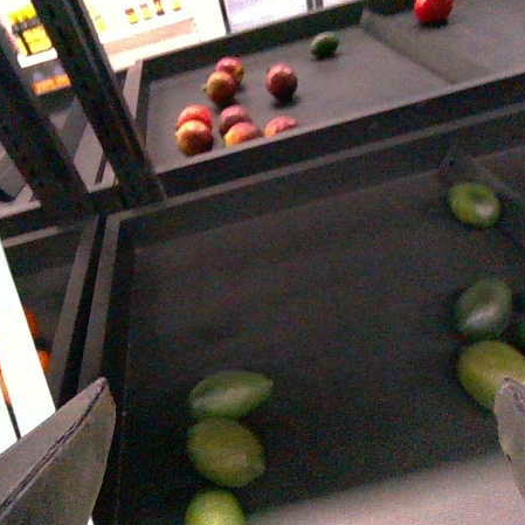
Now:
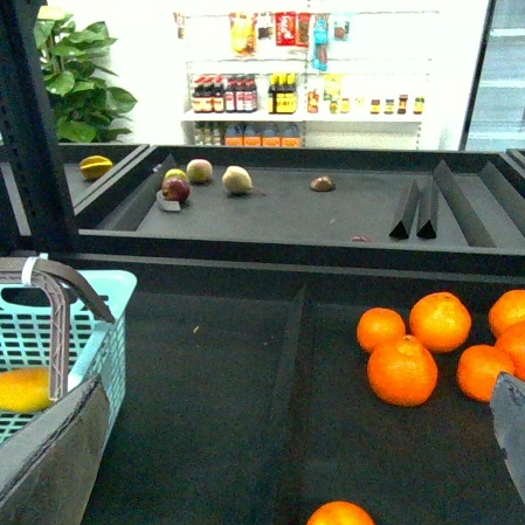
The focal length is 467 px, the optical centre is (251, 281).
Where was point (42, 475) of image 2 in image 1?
on the gripper
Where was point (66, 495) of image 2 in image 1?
on the gripper
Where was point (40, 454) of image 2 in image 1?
on the gripper
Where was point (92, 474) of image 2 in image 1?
on the gripper
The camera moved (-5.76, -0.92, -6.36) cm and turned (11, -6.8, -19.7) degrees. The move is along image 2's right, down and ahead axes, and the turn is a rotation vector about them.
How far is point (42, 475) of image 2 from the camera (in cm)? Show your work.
Match in image 1: it moves with the camera, so can't triangulate
Depth ≈ 7.5 cm
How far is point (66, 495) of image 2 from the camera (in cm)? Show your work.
Match in image 1: it moves with the camera, so can't triangulate
Depth ≈ 8.2 cm
